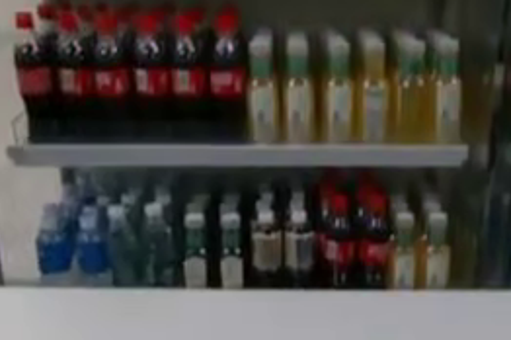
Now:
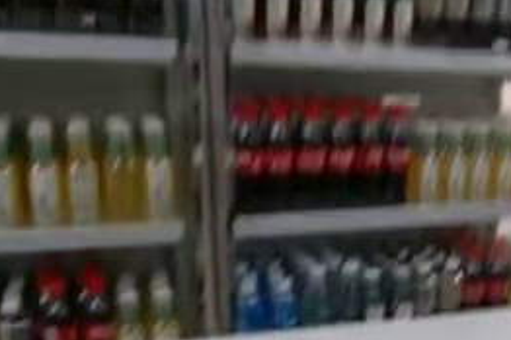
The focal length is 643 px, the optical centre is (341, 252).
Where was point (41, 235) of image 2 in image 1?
[332, 151]
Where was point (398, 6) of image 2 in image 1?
out of view
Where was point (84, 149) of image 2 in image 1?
[379, 65]
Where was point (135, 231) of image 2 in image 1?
[420, 152]
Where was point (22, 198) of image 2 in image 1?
[317, 113]
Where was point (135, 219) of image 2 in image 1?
[421, 140]
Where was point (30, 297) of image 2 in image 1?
[313, 211]
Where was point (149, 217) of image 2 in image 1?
[435, 139]
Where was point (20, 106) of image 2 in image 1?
[312, 21]
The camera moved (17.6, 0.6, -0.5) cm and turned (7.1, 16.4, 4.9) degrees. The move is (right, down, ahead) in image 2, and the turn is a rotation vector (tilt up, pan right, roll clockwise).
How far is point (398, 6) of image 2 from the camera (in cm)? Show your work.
Match in image 1: out of view, so can't triangulate
Depth ≈ 127.1 cm
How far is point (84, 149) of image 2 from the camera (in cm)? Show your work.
Match in image 1: (379, 65)
Lens distortion: small
Corrected for the turn = (379, 65) rotated by (-7.1, -16.4, -4.9) degrees = (181, 151)
Disparity in x = 181 − 84 = 97 px
Pixels from centre = 181 − 341 = -160 px
Depth = (focal length × move right − pixels from centre × move ahead) ÷ disparity = (643 × 17.6 − (-160) × (-0.5)) ÷ 97 = (11316.8 − 80) ÷ 97 = 11236.8 ÷ 97 = 115.8 cm
